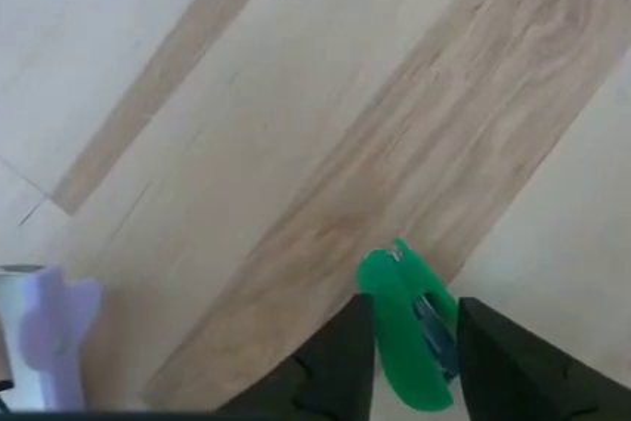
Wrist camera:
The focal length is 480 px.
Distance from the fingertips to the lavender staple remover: 9.0 cm.
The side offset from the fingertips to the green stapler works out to 0.3 cm to the left.
